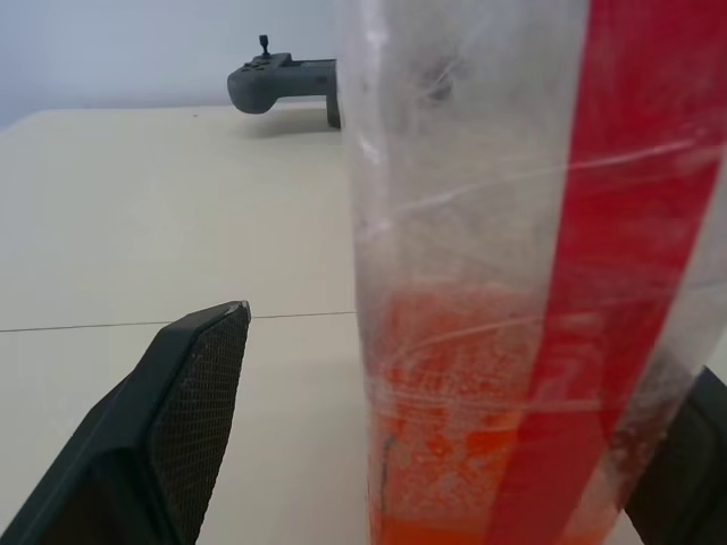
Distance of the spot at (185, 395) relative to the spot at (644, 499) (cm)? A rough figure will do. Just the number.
7
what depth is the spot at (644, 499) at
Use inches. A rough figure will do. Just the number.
3
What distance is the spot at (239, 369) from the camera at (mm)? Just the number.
92
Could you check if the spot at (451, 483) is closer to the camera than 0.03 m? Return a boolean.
false
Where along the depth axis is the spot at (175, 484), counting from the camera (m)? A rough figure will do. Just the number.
0.06
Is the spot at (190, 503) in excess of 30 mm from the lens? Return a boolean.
true
